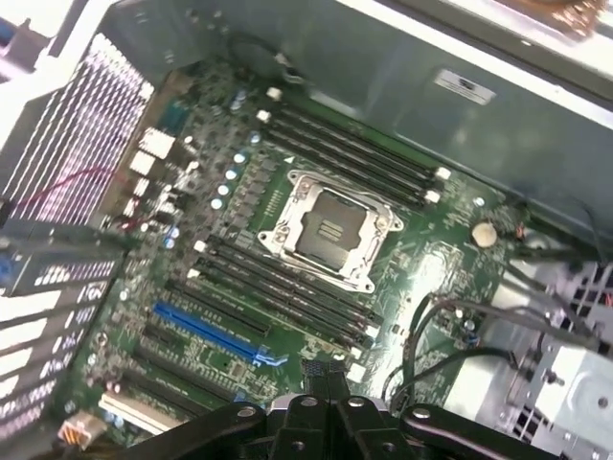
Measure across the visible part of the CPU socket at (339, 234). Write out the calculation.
Real size ≈ 8.3 cm
Edges: (284, 208), (377, 252)
Size in pixels = √((377 − 284)² + (252 − 208)²) = 103 px
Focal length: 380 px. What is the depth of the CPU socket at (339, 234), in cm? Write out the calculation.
Distance = focal length × real size / size in pixels = 380 × 8.3 / 103 = 30.6 cm
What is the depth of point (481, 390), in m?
0.316
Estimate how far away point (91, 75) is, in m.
0.208
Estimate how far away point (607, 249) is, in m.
0.301
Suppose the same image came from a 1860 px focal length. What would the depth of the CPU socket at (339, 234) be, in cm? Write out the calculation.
Distance = focal length × real size / size in pixels = 1860 × 8.3 / 103 = 149.9 cm
